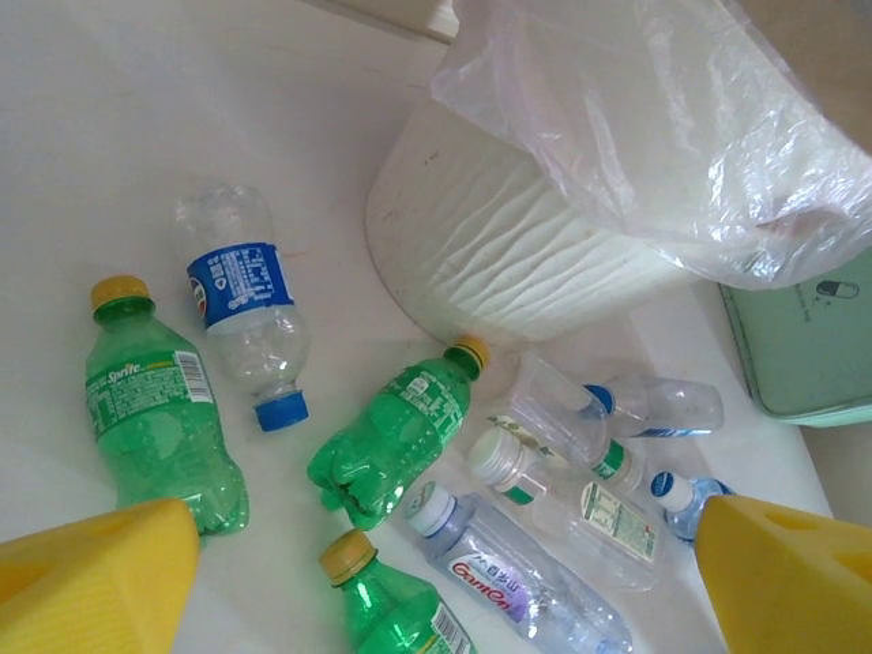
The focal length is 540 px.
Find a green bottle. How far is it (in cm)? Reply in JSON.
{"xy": [395, 436], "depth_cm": 33.1}
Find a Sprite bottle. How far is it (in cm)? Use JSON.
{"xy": [157, 423], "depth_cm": 26.6}
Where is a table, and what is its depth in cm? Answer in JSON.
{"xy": [123, 123], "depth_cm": 37.9}
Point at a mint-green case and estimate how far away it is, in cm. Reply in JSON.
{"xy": [804, 354], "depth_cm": 60.0}
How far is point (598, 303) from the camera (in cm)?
34.9
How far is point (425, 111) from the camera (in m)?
0.35
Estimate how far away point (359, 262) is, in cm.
43.5
